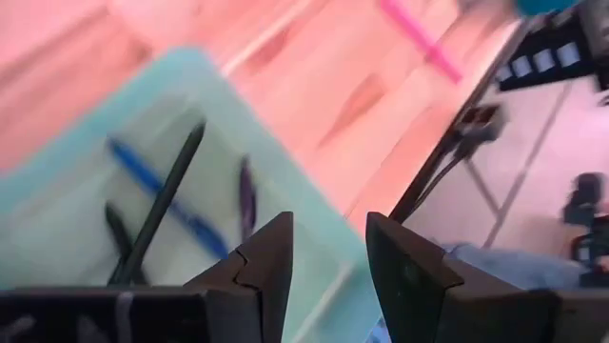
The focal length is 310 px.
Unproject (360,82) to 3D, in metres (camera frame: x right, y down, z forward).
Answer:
(0.058, -0.100, 0.334)

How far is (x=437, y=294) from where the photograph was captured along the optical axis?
0.201 feet

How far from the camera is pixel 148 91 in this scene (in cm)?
23.1

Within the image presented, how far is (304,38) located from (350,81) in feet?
0.214

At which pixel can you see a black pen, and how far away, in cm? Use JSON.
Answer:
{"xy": [167, 194], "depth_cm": 23.3}

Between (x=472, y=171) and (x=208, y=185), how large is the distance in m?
2.215

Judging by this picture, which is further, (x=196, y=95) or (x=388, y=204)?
(x=388, y=204)

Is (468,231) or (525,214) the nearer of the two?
(468,231)

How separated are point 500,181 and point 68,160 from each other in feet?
8.654

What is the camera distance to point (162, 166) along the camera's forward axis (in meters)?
0.236

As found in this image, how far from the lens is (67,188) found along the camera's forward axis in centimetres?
20.6

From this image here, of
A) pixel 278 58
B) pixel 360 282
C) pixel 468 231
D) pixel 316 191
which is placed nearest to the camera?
pixel 278 58

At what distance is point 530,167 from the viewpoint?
99.10 inches

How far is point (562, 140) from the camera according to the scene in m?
2.788

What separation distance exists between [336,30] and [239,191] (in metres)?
0.192

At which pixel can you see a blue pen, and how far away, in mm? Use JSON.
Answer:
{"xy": [152, 181], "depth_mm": 231}

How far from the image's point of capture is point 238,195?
0.877 ft

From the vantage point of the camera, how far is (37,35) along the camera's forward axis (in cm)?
19.8

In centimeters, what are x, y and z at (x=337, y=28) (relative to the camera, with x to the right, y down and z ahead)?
(3.2, -15.1, 31.7)

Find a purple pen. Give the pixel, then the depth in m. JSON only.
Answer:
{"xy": [245, 194], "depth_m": 0.270}
